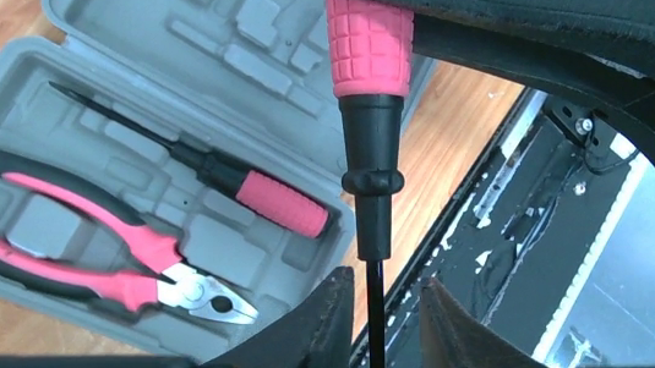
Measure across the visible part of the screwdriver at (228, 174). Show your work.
Actual span ≈ 14.5 cm
Opposite edges: (87, 96), (324, 228)
Span in the image = √((324 − 87)² + (228 − 96)²) = 271 px
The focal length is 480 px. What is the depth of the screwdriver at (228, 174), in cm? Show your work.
Distance = focal length × actual span / span in the image = 480 × 14.5 / 271 = 25.7 cm
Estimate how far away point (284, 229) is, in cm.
29.2
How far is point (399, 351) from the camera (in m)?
0.33
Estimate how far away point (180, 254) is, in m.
0.27
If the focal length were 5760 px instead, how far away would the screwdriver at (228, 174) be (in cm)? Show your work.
Distance = focal length × actual span / span in the image = 5760 × 14.5 / 271 = 308.2 cm
